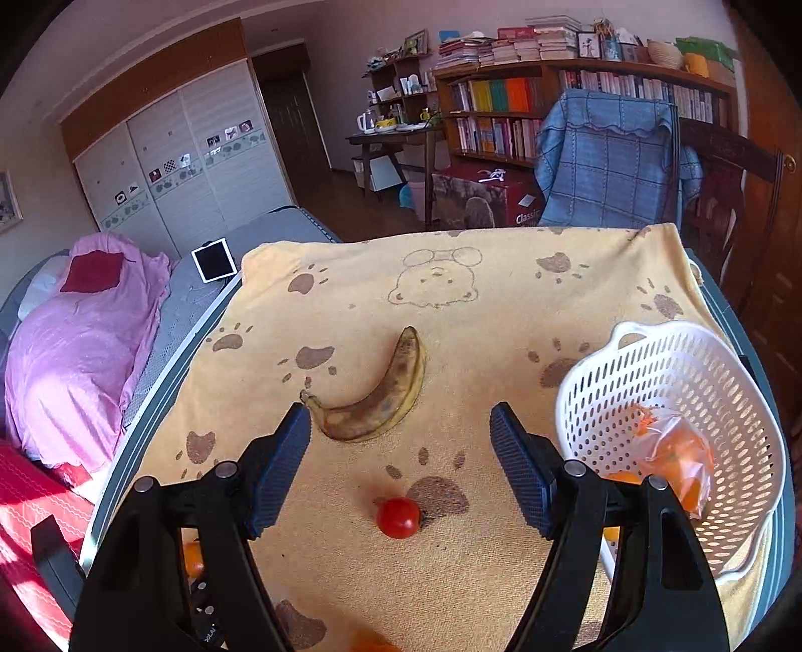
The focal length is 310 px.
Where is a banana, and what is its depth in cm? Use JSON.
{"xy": [374, 396], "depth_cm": 23.1}
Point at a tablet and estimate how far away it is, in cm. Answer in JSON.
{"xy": [214, 260], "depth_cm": 117.1}
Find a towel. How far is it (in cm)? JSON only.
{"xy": [451, 311], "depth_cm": 31.3}
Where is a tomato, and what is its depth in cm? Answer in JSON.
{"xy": [399, 518], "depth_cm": 16.5}
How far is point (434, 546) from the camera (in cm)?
16.5
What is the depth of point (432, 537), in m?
0.17
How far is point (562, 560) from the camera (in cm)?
4.2
